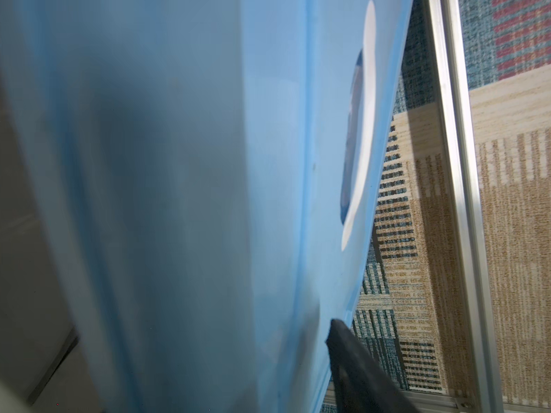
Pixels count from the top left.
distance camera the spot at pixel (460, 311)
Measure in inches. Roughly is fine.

18 inches

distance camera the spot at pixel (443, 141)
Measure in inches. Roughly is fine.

14 inches

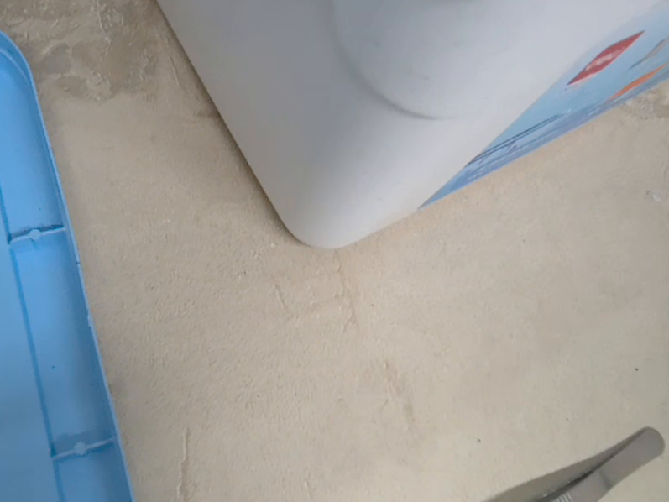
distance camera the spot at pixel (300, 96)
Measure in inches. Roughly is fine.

7 inches

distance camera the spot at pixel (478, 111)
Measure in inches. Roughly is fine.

6 inches

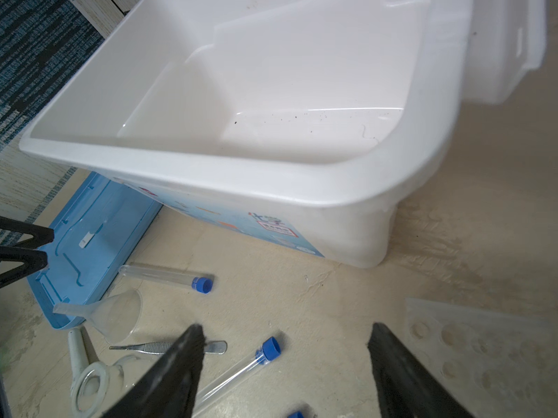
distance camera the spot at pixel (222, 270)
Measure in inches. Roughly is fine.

11 inches

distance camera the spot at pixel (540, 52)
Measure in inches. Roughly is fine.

3 inches

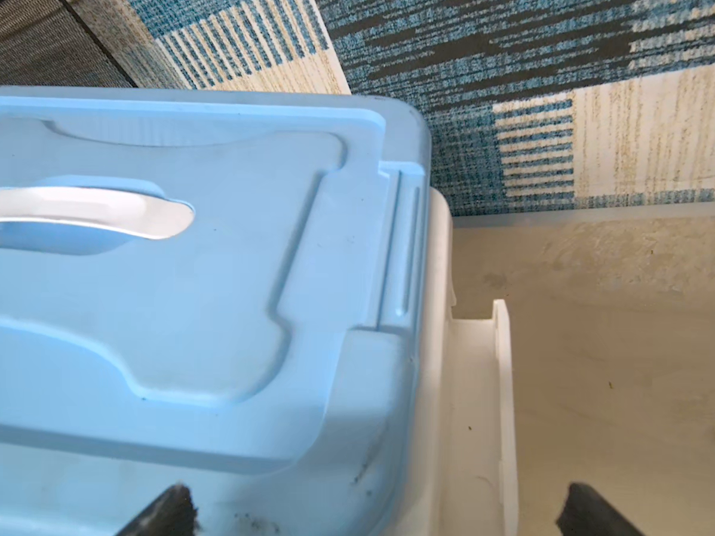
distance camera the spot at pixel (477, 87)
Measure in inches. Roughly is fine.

15 inches

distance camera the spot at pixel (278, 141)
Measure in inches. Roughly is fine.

9 inches

